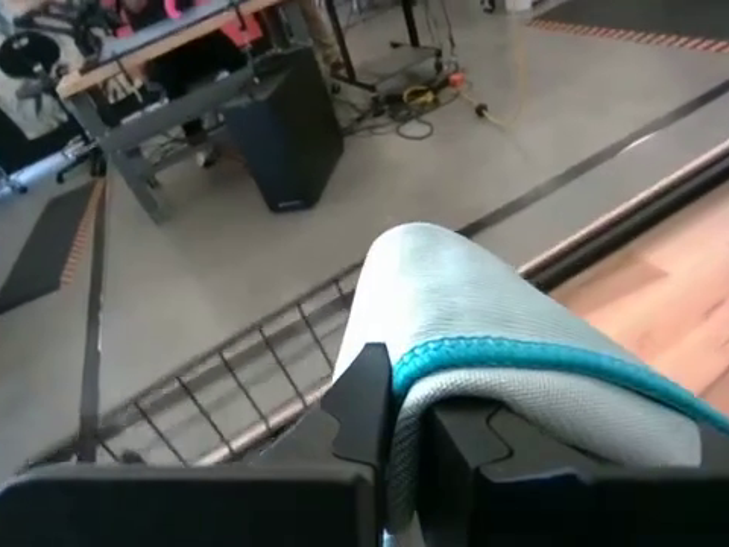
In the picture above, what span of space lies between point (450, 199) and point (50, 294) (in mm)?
2155

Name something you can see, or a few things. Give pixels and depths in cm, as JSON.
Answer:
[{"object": "light blue towel", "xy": [526, 373], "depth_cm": 8.1}]

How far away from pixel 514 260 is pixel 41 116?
426.2 centimetres

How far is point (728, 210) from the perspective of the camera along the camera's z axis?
429 mm

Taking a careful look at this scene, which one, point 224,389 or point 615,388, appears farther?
point 224,389

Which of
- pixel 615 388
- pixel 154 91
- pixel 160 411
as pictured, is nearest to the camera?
pixel 615 388

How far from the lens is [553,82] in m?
2.664

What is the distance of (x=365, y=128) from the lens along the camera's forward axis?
293.2 cm

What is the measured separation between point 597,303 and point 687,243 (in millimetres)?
97

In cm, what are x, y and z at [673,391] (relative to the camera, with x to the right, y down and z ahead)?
(5.3, 2.0, 8.6)

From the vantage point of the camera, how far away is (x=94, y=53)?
2544 millimetres

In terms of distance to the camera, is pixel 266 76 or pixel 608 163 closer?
pixel 608 163

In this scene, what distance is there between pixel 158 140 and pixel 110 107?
1.086 ft

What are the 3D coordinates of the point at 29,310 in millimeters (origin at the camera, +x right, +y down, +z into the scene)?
(-1769, 196, 2518)

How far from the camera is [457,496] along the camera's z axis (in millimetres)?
64

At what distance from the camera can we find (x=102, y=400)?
5.941 feet

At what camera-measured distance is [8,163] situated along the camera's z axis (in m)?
4.093

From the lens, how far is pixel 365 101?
3104 mm
